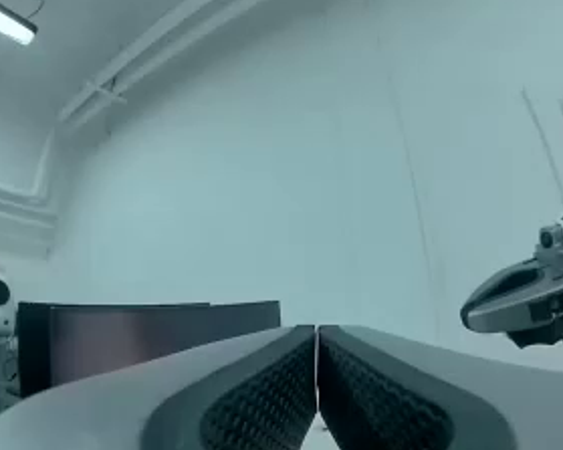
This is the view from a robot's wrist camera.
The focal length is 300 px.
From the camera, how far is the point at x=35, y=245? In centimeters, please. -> About 259.0 cm from the camera.
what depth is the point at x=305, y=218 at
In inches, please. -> About 52.5 in from the camera.
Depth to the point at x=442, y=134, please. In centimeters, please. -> Maybe 105.0 cm.
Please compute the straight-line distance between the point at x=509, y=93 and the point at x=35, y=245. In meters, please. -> ~3.740 m
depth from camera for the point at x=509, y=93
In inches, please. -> The camera is 36.3 in from the point at x=509, y=93.
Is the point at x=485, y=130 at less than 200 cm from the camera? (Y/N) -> Y.
